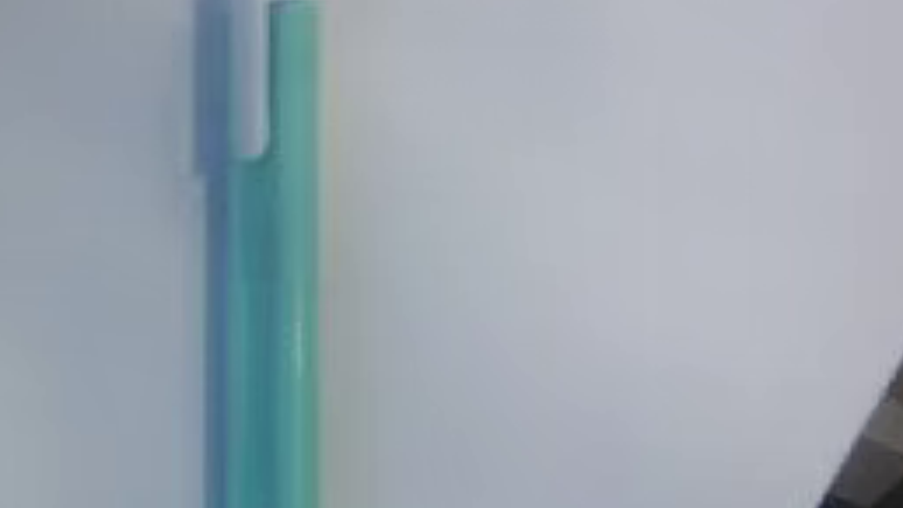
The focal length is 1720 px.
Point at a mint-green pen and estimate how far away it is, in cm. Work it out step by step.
Position in the image: (267, 159)
Endpoints: (215, 353), (316, 353)
Apparent size = 316 - 215 = 101 px
Real size ~ 1.6 cm
Distance = focal length * real size / apparent size = 1720 * 1.6 / 101 = 27.2 cm
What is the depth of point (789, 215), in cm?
30.0
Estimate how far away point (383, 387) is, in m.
0.275
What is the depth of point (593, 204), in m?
0.290
